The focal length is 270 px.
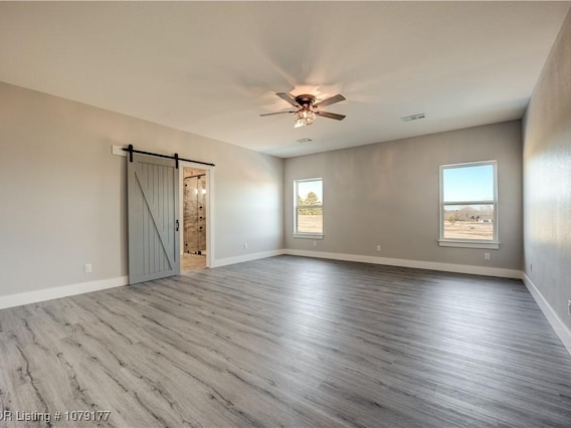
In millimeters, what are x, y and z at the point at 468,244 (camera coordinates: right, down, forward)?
(3570, 596, 5384)

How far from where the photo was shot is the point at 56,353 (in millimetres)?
2224

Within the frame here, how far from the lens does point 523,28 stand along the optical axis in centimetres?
252

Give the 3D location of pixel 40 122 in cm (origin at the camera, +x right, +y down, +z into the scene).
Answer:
(-337, -127, 355)

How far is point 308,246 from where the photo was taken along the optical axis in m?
7.59

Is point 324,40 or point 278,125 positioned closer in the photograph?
point 324,40

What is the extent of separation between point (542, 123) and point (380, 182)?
323 cm

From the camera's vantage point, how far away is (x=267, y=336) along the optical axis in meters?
2.59

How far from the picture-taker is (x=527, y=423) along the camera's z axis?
1542mm

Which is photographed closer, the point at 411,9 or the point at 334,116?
the point at 411,9

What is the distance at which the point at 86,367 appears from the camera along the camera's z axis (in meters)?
2.02

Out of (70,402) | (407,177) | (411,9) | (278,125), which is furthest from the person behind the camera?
(407,177)

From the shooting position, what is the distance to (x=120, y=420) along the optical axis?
1.50m

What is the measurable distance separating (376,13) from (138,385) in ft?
11.1

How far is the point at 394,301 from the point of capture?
11.9 feet

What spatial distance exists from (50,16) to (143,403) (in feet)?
10.2

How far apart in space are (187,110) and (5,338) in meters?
3.54

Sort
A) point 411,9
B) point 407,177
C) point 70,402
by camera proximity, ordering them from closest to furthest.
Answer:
point 70,402
point 411,9
point 407,177

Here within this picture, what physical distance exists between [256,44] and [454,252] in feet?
17.3

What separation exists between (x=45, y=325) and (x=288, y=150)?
5.80 m

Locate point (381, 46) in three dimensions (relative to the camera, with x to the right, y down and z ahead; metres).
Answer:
(0.95, -1.67, 2.71)

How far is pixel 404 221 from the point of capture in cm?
609

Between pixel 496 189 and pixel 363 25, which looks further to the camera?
pixel 496 189
